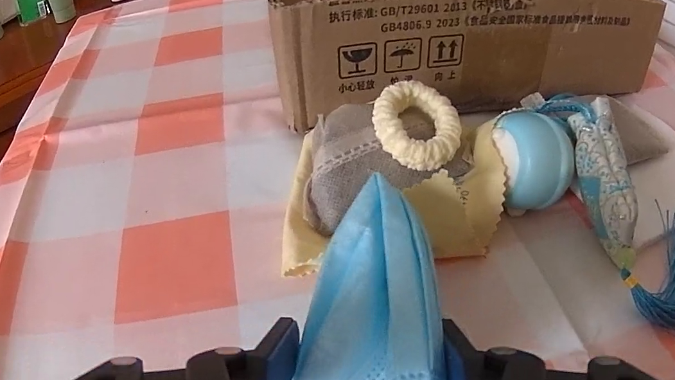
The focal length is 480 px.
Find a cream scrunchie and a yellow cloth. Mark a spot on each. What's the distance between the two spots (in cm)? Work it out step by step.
Cream scrunchie: at (431, 153), depth ≈ 20.7 cm
Yellow cloth: at (460, 215), depth ≈ 19.7 cm
Offset across the image ≈ 2.9 cm
Depth offset = 20.7 - 19.7 = 1.0 cm
Distance = sqrt(offset across the image^2 + depth offset^2) = sqrt(2.9^2 + 1.0^2) = 3.1 cm
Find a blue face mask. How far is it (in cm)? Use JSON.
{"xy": [370, 360], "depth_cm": 12.2}
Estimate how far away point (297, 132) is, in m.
0.263
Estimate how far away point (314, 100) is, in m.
0.249
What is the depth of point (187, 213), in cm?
22.5
